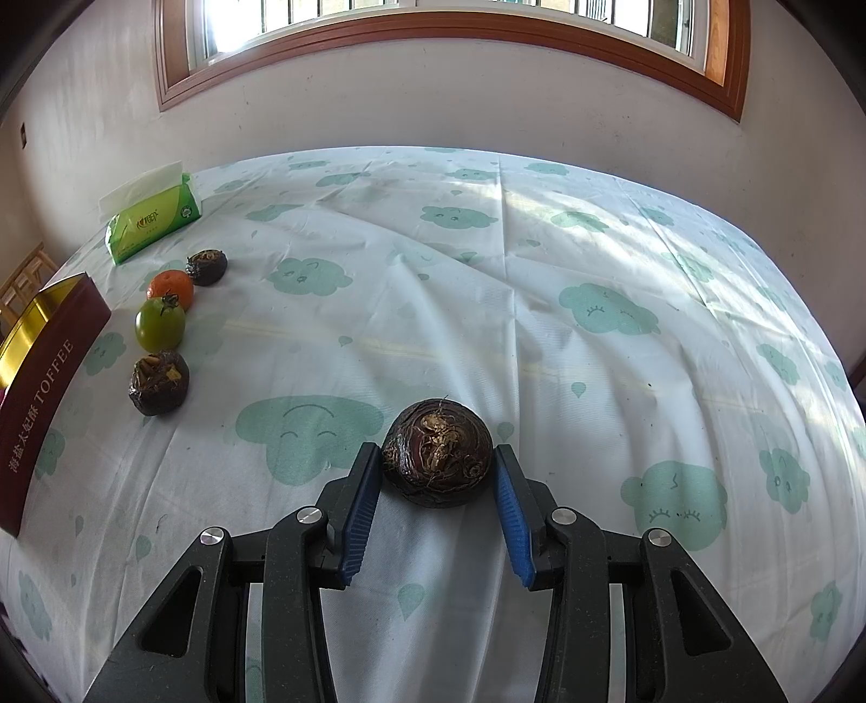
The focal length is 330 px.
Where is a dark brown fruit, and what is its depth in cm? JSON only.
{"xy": [437, 450], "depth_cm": 10.4}
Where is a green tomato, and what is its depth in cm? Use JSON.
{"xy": [161, 320], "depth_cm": 14.6}
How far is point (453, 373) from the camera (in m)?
0.15
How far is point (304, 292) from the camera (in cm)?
19.7
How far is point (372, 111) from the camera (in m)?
0.56
